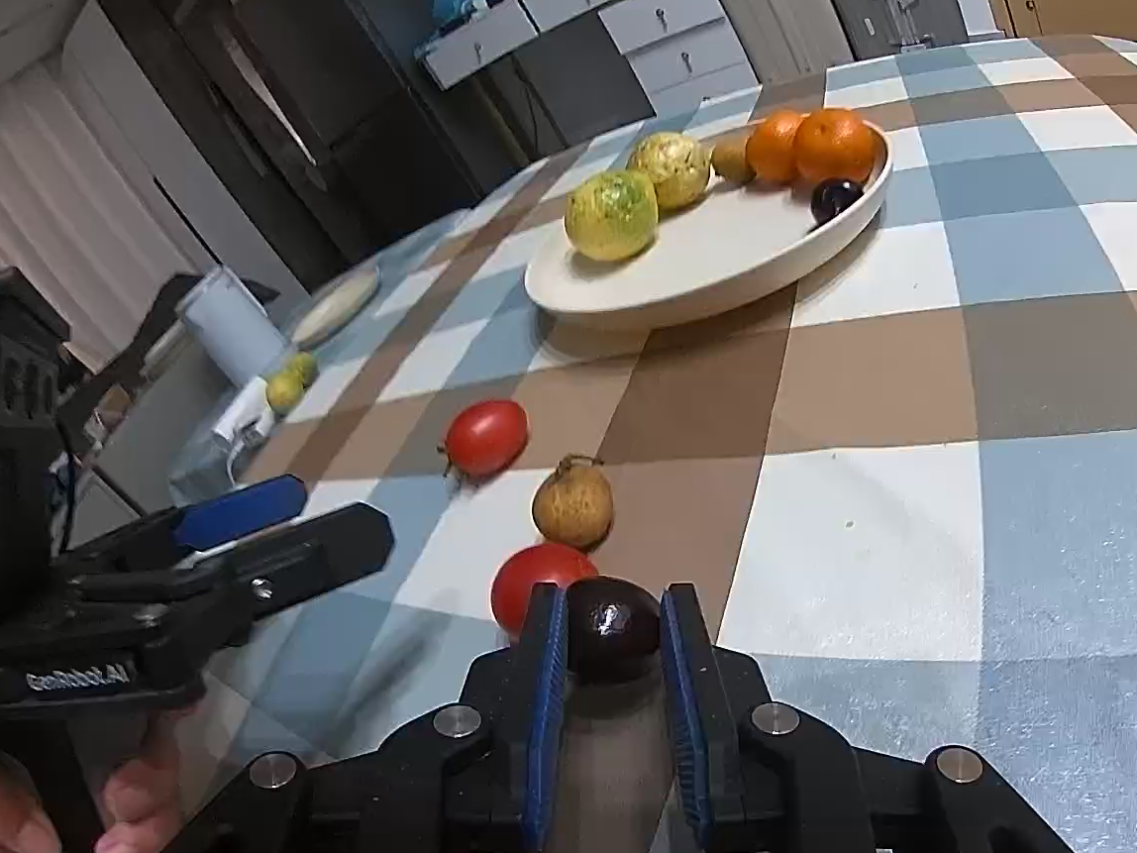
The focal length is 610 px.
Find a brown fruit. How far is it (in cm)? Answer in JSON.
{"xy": [572, 506], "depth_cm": 18.0}
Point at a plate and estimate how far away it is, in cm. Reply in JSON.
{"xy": [738, 247], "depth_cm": 27.6}
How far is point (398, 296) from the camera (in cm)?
52.6
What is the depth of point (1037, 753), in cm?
9.0
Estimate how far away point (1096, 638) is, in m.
0.097
